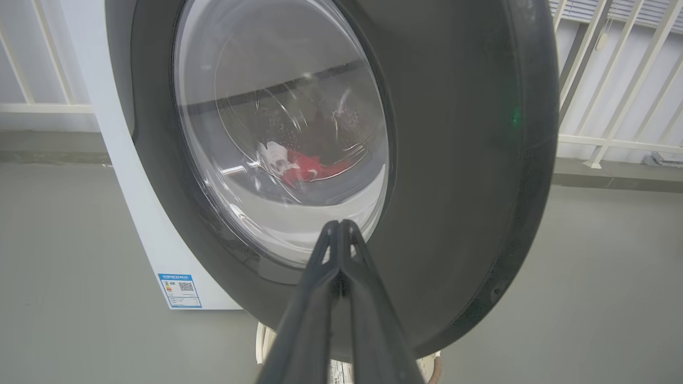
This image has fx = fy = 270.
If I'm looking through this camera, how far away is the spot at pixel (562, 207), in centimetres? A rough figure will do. Maybe 114 centimetres.
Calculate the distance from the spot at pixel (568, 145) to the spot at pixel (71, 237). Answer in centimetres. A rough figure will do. Straight line: 227 centimetres.
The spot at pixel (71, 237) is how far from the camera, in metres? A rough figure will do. Roughly 0.79 metres from the viewpoint.
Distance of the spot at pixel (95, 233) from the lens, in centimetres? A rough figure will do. It's 81 centimetres away.
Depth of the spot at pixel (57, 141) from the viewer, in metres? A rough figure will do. 1.19 metres from the camera.
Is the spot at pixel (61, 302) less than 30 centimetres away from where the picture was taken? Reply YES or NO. NO
